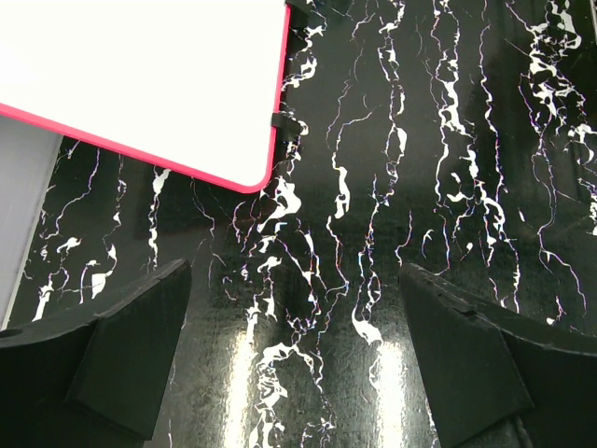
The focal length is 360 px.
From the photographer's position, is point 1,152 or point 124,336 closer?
point 124,336

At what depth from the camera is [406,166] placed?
354 mm

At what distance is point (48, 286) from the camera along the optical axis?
32.8cm

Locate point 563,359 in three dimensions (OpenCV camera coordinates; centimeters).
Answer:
(4.4, 2.2, 5.9)

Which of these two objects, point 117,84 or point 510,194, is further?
point 510,194

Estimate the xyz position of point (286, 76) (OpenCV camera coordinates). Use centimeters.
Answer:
(-1.4, -16.1, 38.6)

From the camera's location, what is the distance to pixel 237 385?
11.87 inches

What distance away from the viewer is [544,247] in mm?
328

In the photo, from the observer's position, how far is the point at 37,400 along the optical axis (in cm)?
6.4

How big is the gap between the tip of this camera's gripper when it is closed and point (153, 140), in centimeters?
17.7

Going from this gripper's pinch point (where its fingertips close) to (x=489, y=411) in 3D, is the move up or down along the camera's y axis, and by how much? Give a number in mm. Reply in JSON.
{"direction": "down", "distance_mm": 22}

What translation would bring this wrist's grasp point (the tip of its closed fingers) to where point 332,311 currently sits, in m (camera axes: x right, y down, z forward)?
(0.030, 0.054, 0.168)

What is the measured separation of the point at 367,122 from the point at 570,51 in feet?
0.777

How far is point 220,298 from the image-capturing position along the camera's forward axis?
322mm

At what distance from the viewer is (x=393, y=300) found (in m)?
0.318

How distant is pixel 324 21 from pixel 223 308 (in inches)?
12.96

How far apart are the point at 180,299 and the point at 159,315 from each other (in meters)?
0.021

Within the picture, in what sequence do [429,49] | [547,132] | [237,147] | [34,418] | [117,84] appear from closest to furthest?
[34,418], [117,84], [237,147], [547,132], [429,49]

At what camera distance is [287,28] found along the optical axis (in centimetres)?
37.3

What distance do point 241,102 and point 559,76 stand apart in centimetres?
33.3

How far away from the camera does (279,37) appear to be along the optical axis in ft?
1.190

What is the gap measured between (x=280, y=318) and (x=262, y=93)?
205 millimetres

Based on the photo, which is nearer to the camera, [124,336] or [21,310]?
[124,336]

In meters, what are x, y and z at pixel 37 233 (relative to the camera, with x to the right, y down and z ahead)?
(-0.249, 0.006, 0.342)

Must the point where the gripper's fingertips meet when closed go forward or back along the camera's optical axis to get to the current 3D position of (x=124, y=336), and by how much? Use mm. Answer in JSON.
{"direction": "back", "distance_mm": 55}

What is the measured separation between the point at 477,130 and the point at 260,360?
0.995ft

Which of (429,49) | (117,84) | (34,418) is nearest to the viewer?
(34,418)
